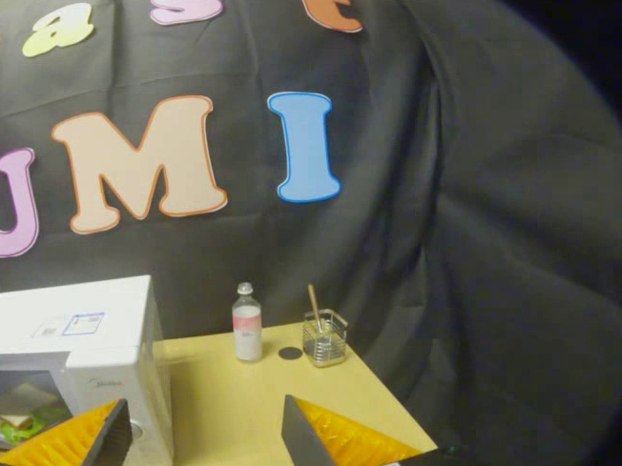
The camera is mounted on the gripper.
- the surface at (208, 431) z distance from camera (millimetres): 375
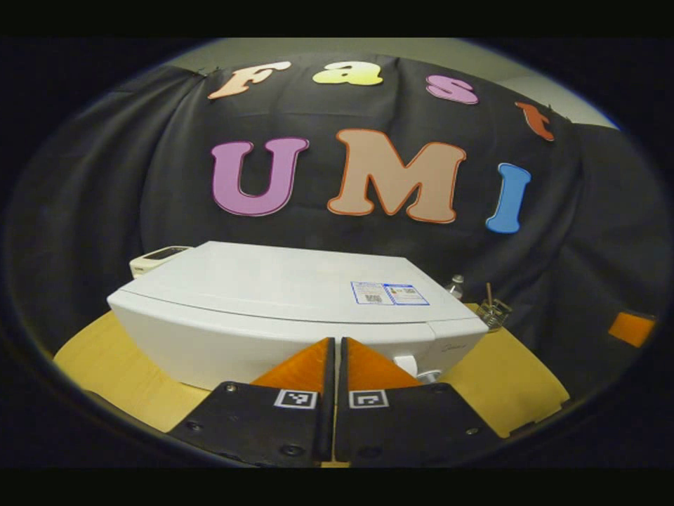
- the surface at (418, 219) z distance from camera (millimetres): 557
